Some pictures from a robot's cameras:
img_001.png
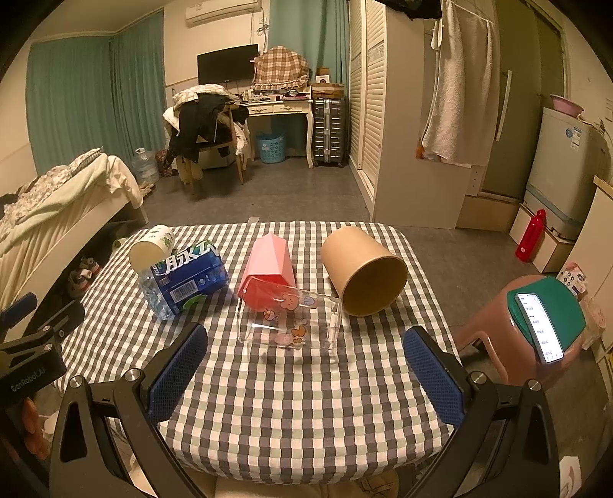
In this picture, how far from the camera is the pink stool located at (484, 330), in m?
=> It's roughly 0.37 m from the lens.
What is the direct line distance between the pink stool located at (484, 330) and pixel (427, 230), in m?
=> Best guess: 1.16 m.
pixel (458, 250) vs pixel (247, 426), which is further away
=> pixel (458, 250)
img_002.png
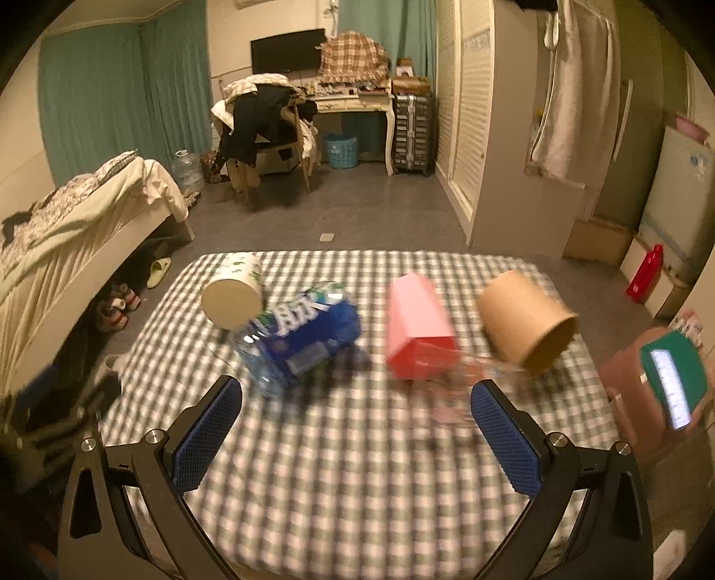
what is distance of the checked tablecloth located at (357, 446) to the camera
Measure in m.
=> Depth: 0.21 m.
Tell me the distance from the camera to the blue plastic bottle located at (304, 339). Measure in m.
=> 0.22 m from the camera.
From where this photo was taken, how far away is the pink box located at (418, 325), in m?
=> About 0.23 m.
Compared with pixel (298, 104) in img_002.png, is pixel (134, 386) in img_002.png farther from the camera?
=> No.
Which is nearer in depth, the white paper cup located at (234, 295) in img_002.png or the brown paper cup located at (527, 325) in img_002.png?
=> It looks like the brown paper cup is nearer.
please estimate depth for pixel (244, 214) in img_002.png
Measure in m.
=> Around 1.73 m.
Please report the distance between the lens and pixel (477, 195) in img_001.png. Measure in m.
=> 1.25 m, roughly.
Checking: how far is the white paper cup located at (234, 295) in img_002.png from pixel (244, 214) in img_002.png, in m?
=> Best guess: 1.70 m.
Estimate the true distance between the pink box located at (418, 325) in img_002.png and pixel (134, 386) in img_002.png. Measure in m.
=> The distance is about 0.32 m.
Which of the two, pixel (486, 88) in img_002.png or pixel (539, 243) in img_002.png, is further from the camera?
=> Pixel (539, 243) in img_002.png is the farther one.
